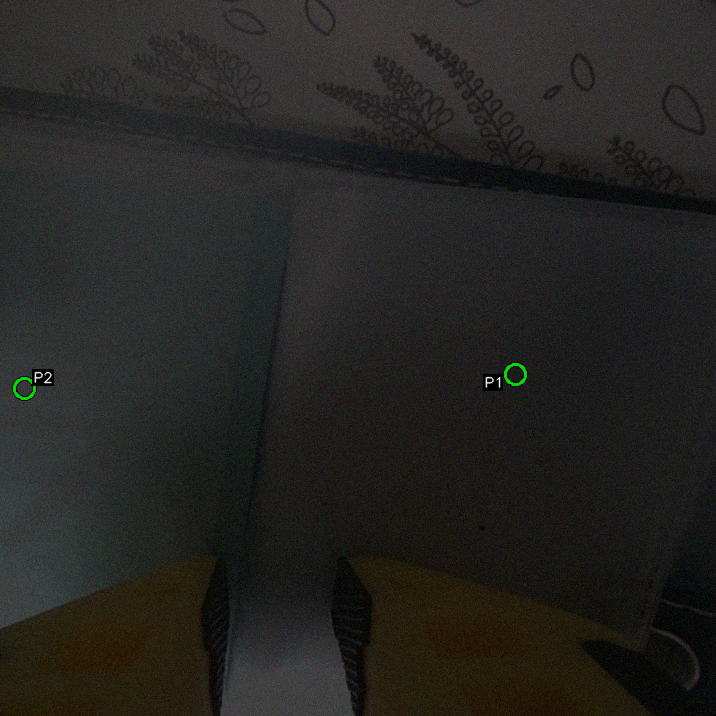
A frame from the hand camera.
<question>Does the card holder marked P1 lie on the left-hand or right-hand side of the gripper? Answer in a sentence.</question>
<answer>For the card holder marked P1, it's right.</answer>
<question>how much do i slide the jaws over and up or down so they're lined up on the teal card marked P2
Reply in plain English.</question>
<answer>Needs 3.9 cm left and 3.1 cm up to point at the teal card marked P2.</answer>
